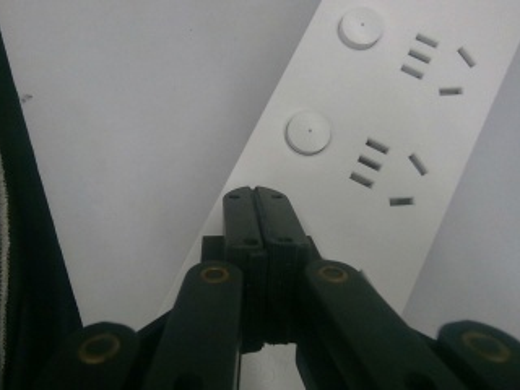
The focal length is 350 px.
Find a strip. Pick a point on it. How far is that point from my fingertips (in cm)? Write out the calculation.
Where the fingertips would meet: at (241, 215), depth: about 11.2 cm
Strip: at (372, 122), depth: about 11.8 cm
Ahead = object depth - fingertip depth = 11.8 - 11.2 = 0.6 cm
Right of the fingertips: about 4.5 cm
Down from the fingertips: about -3.1 cm
Distance = sqrt(ahead^2 + right^2 + down^2) = sqrt(0.6^2 + 4.5^2 + (-3.1)^2) = 5.5 cm
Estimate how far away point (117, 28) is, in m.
0.16
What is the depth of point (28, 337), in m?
0.19
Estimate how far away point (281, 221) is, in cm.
8.1
